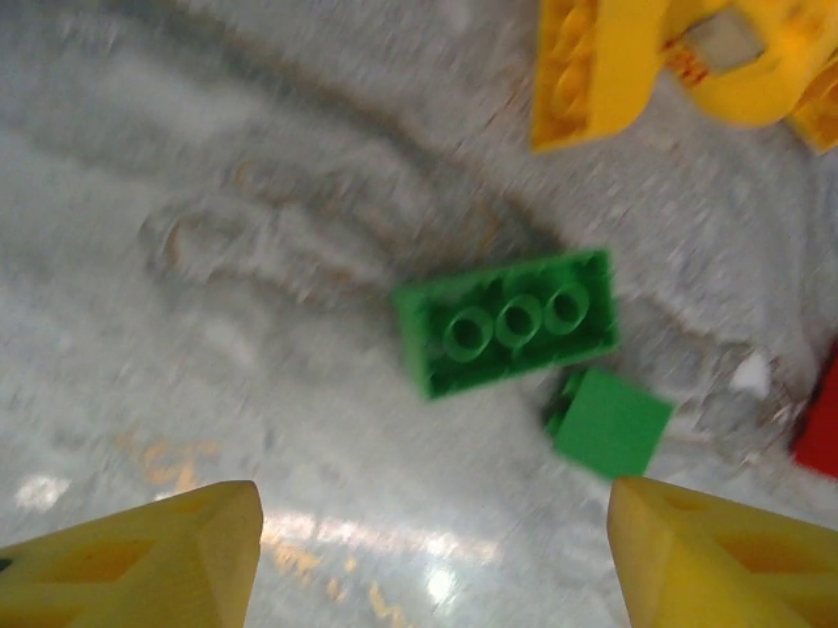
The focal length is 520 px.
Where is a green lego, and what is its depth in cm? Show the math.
Location: (478, 327)
Opposite edges: (498, 268), (521, 373)
Size in pixels = sqrt((521 - 498)**2 + (373 - 268)**2) = 107 px
Real size ~ 3.1 cm
Distance = focal length * real size / size in pixels = 520 * 3.1 / 107 = 15.1 cm
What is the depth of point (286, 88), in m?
0.139
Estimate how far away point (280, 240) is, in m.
0.145
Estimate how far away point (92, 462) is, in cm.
13.8
